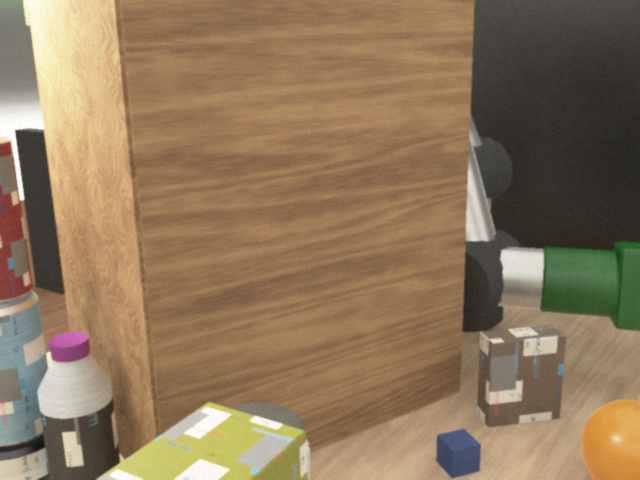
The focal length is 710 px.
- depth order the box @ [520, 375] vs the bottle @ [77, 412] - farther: box
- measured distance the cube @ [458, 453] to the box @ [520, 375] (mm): 114
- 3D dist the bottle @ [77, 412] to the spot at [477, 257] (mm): 411
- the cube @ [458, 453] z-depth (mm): 592
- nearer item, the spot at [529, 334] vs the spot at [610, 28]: spot at [529, 334]
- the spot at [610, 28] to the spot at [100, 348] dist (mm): 833
